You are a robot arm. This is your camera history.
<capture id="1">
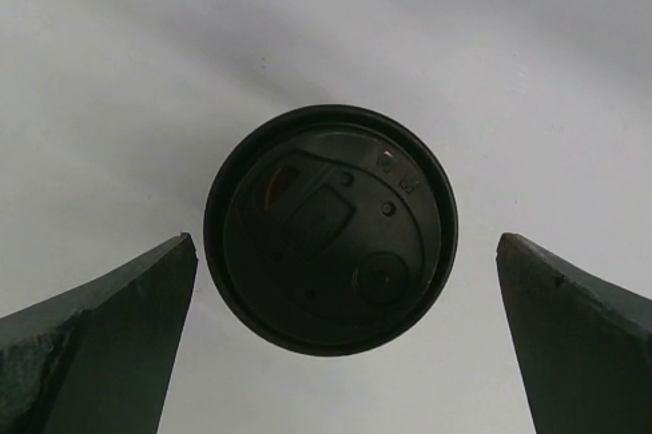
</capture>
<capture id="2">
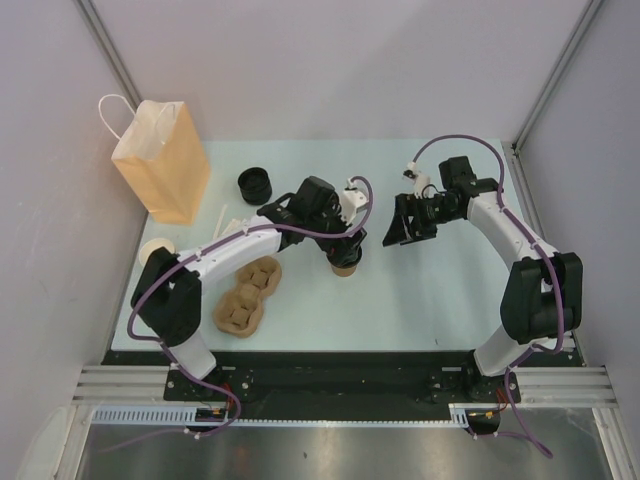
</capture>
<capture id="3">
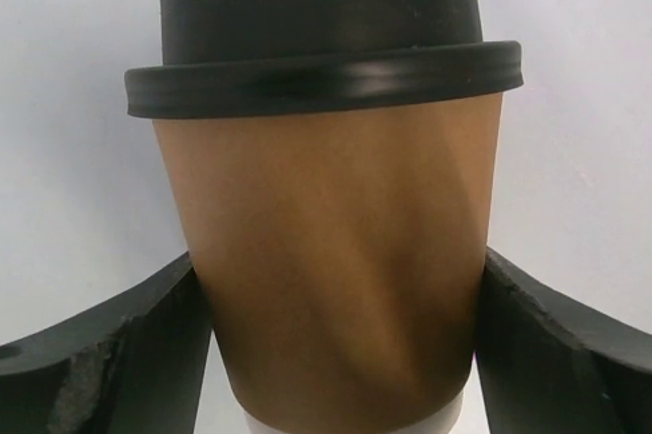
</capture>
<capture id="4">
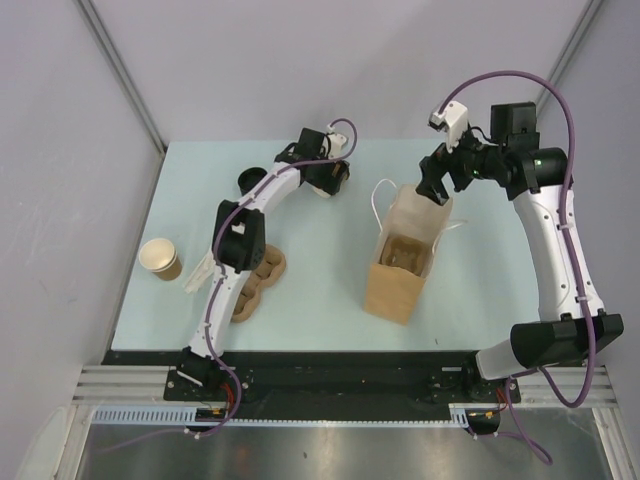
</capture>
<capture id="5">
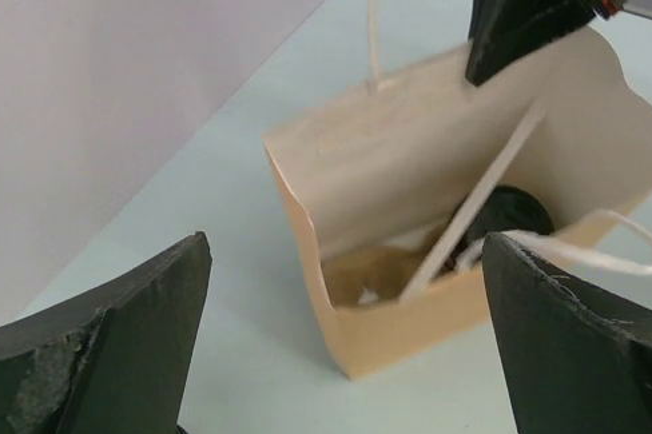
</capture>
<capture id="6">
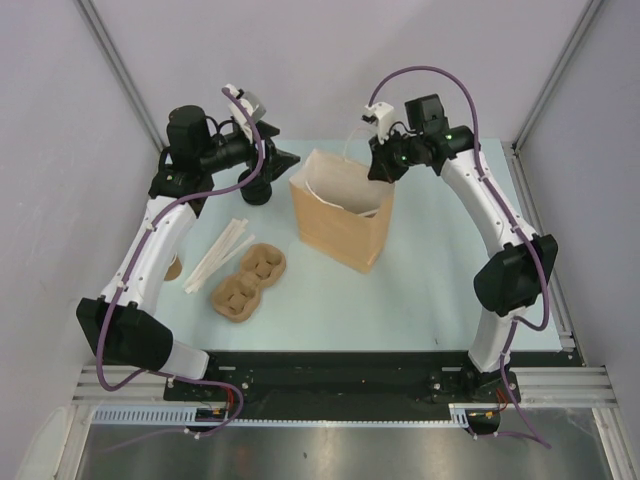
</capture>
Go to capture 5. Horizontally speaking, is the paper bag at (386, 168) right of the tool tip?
yes
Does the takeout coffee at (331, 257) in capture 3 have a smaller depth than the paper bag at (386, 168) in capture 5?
yes
